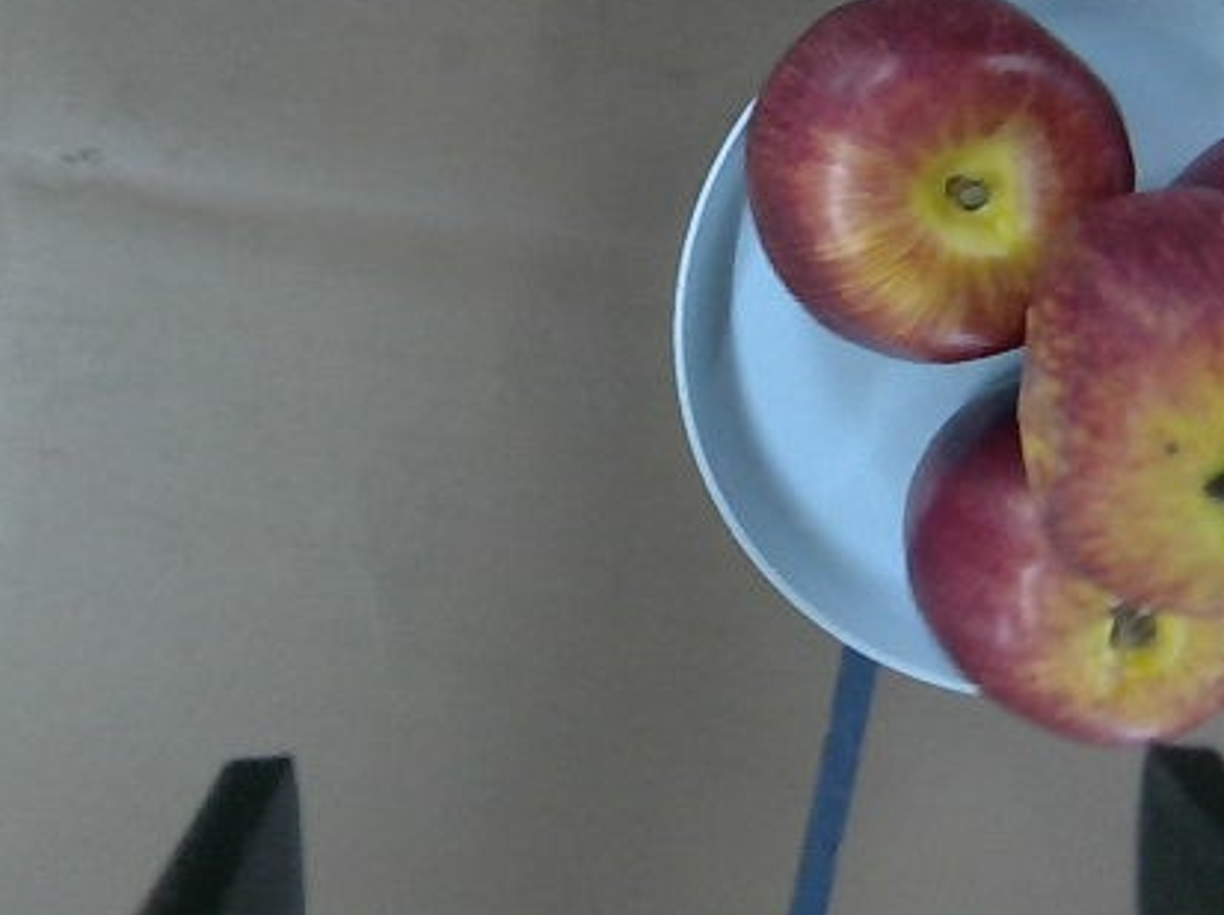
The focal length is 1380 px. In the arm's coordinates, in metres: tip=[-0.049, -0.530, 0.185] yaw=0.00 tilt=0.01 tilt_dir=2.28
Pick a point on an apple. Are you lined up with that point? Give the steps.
Apple: at (932, 131)
Where the gripper would land: (670, 451)
Offset right in the image: about 0.048 m
Offset up in the image: about 0.077 m
Image right, in the arm's axes = (cos(yaw), sin(yaw)) = (cos(0.00), sin(0.00)) = (1.000, 0.000)
Image up, in the arm's axes = (-sin(yaw), cos(yaw)) = (0.000, 1.000)
Move = offset right * image right + offset up * image up = 0.048 * (1.000, 0.000) + 0.077 * (0.000, 1.000) = (0.048, 0.077) m
Goal = tip + move = (-0.049, -0.530) + (0.048, 0.077) = (-0.001, -0.453) m
Length of the move = sqrt(0.048^2 + 0.077^2) = 0.091 m
Lined up (within 0.02 m)? 0.091 >= 0.02, so no
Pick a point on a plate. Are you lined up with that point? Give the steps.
Plate: at (813, 427)
Where the gripper would land: (670, 451)
Offset right in the image: about 0.035 m
Offset up in the image: about 0.007 m
Image right, in the arm's axes = (cos(yaw), sin(yaw)) = (cos(0.00), sin(0.00)) = (1.000, 0.000)
Image up, in the arm's axes = (-sin(yaw), cos(yaw)) = (0.000, 1.000)
Move = offset right * image right + offset up * image up = 0.035 * (1.000, 0.000) + 0.007 * (0.000, 1.000) = (0.035, 0.007) m
Goal = tip + move = (-0.049, -0.530) + (0.035, 0.007) = (-0.014, -0.523) m
Length of the move = sqrt(0.035^2 + 0.007^2) = 0.036 m
Lined up (within 0.02 m)? 0.036 >= 0.02, so no
